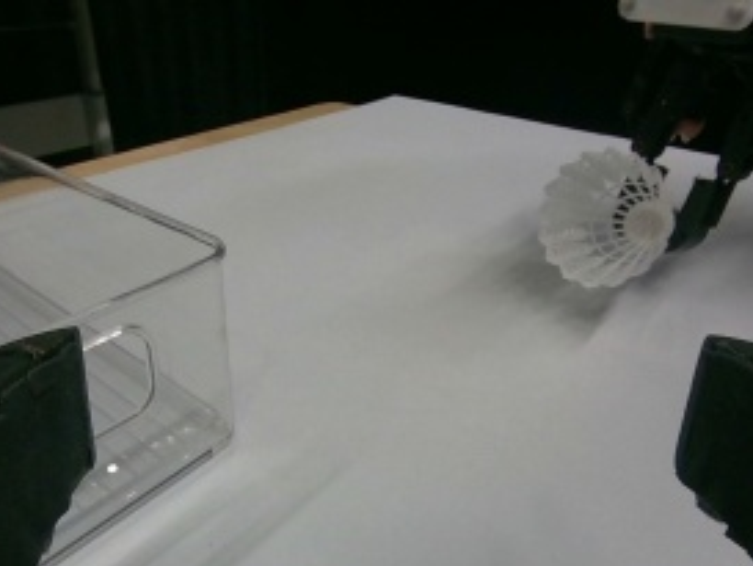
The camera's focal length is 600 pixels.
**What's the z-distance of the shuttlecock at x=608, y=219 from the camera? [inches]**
12.3

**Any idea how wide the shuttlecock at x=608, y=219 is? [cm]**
6.7

